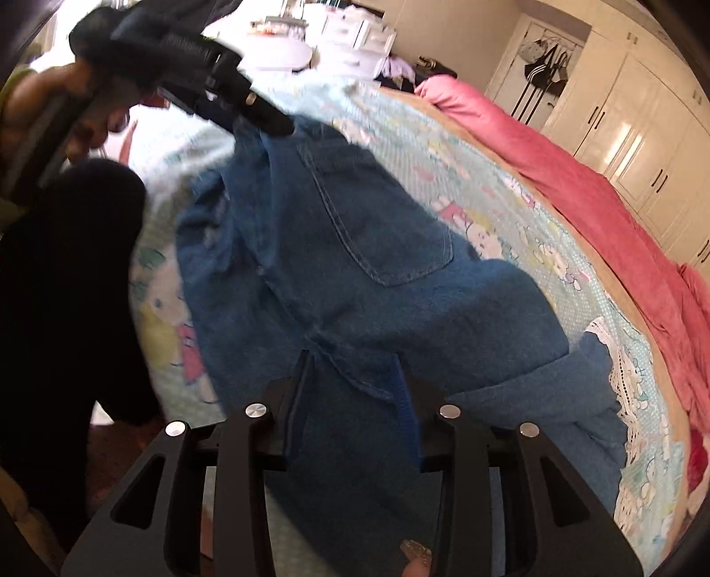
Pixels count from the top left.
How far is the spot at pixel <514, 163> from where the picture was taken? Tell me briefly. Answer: 56.9 centimeters from the camera.
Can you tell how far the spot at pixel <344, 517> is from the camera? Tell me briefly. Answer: Estimated at 8.9 centimeters.
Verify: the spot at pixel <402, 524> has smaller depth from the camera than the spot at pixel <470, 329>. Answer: yes
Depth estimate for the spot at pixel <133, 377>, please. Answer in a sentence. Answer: The camera is 11.0 centimeters from the spot at pixel <133, 377>.
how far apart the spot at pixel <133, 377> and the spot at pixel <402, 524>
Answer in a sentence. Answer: It's about 16.0 centimeters.
